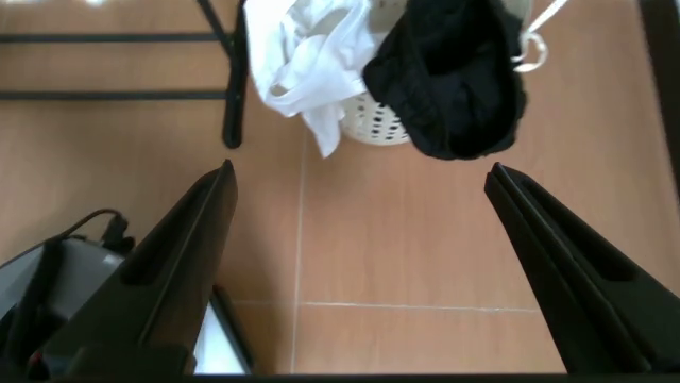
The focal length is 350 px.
Please tell me the depth of point (x=652, y=249) as seen from the camera. Use inches. Leave out the unit. Answer: 29.5
Please tell me the depth of point (x=579, y=48) as seen from the camera. Use inches. Leave out the unit. Answer: 34.2
Please tell me the depth of point (x=398, y=173) as seen from the camera. Use inches. Leave out the unit. Answer: 30.9
Please tell me the depth of point (x=151, y=127) as seen from the camera. Use inches. Leave out the unit. Answer: 32.7
